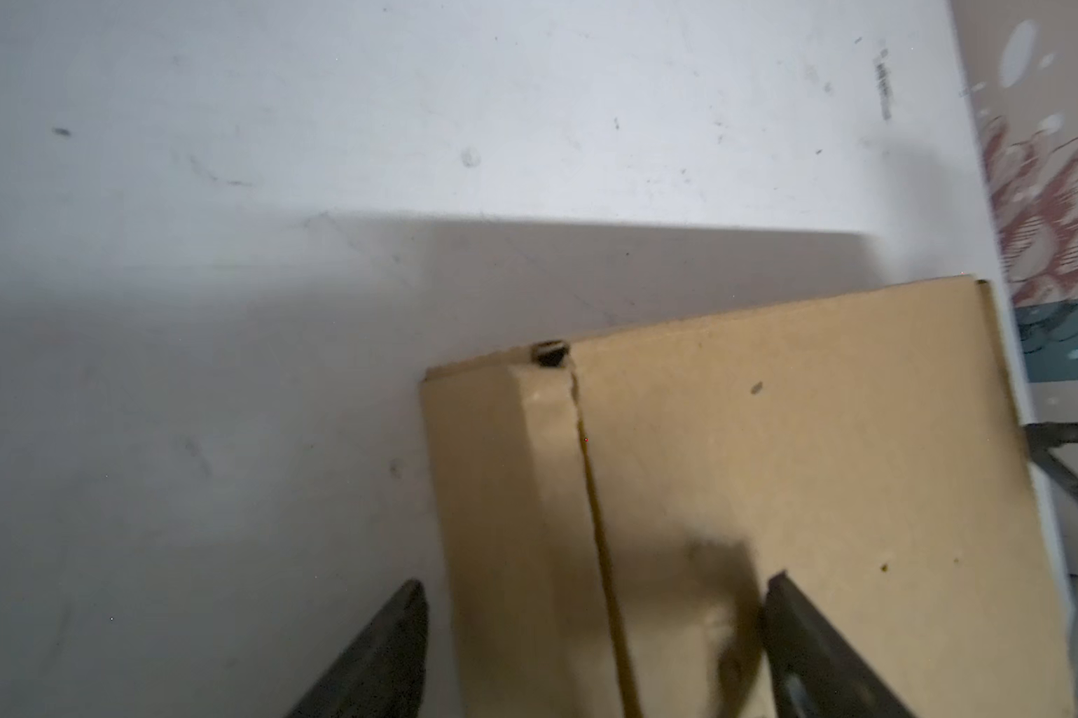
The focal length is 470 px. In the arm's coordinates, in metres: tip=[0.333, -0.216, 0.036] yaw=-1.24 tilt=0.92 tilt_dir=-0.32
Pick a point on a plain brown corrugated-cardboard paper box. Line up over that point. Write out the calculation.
Plain brown corrugated-cardboard paper box: at (652, 465)
Going straight down, the gripper lands at: (587, 601)
Offset right in the image ≈ 0.001 m
Offset up in the image ≈ 0.025 m
Image right, in the arm's axes = (cos(yaw), sin(yaw)) = (cos(-1.24), sin(-1.24)) = (0.325, -0.946)
Image up, in the arm's axes = (-sin(yaw), cos(yaw)) = (0.946, 0.325)
Move = offset right × image right + offset up × image up = 0.001 × (0.325, -0.946) + 0.025 × (0.946, 0.325) = (0.024, 0.007) m
Goal = tip + move = (0.333, -0.216) + (0.024, 0.007) = (0.357, -0.209) m
Distance to move = √(0.024² + 0.007²) = 0.025 m
Already lined up (within 0.02 m)? 0.025 ≥ 0.02, so no
